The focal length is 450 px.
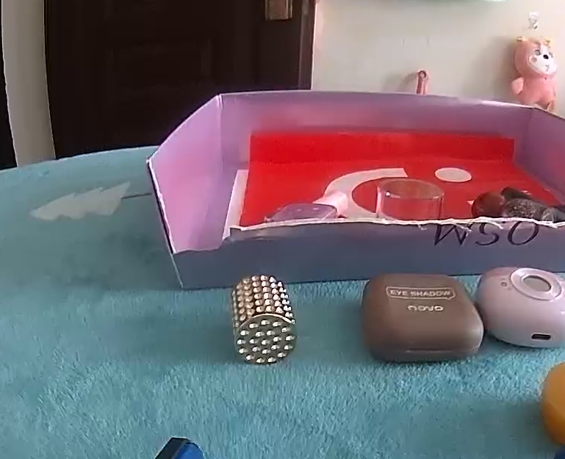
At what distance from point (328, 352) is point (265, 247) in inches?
2.24

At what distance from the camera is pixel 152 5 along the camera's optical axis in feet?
3.365

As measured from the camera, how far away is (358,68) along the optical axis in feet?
4.219

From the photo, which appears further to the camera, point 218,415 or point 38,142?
point 38,142

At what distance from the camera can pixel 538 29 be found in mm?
1189

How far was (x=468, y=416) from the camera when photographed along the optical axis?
0.142 metres

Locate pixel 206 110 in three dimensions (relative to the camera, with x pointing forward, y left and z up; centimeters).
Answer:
(34.3, 6.1, 9.3)

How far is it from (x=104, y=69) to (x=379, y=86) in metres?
0.794

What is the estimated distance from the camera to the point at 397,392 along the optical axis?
15.6cm

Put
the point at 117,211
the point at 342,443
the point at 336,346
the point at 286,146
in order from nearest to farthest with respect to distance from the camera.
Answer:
the point at 342,443 < the point at 336,346 < the point at 117,211 < the point at 286,146

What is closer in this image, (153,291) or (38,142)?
(153,291)

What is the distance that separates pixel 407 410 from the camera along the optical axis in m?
0.147

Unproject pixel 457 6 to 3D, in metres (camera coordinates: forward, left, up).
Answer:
(1.184, -0.478, 0.698)

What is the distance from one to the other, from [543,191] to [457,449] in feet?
0.959

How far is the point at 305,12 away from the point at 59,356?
0.942 m

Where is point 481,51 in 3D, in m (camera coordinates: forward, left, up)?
(1.236, -0.575, 0.581)

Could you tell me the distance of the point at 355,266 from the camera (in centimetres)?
22.1

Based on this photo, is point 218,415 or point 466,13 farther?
point 466,13

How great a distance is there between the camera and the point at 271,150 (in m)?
0.403

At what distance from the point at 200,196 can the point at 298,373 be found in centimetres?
17.0

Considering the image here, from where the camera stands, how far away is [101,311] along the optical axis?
0.711 ft

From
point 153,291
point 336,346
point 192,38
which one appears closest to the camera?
point 336,346

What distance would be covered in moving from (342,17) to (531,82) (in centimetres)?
59.6
